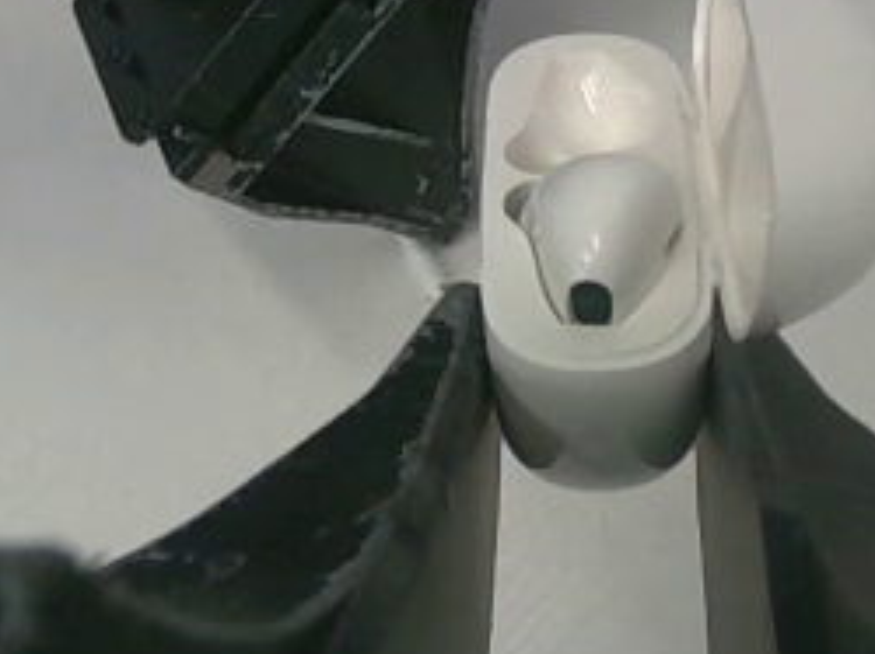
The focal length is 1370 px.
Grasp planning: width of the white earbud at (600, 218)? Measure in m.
0.013

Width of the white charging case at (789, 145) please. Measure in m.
0.044

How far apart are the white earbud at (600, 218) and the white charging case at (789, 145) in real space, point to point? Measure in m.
0.018

